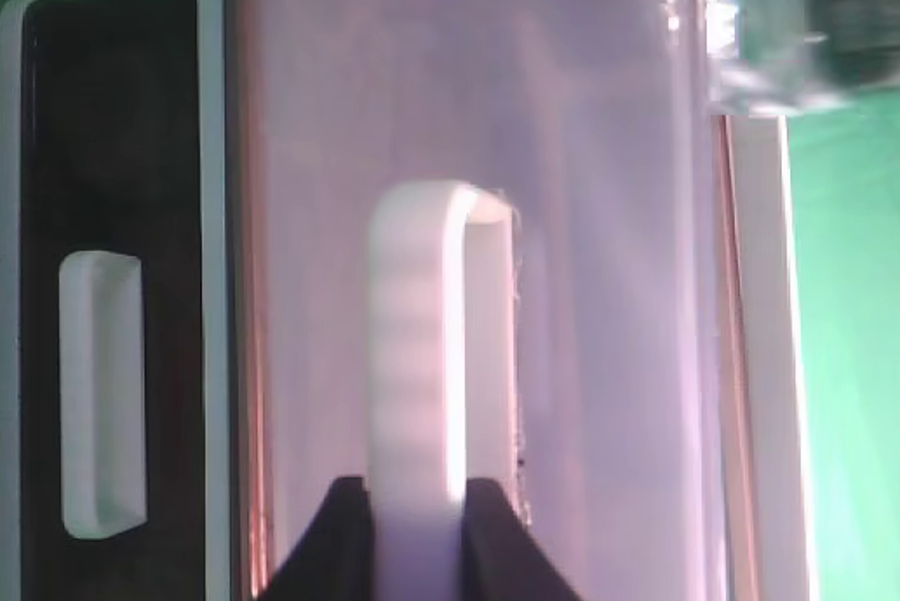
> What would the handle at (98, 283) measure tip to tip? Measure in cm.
about 10.1 cm
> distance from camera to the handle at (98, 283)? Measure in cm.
about 31.1 cm
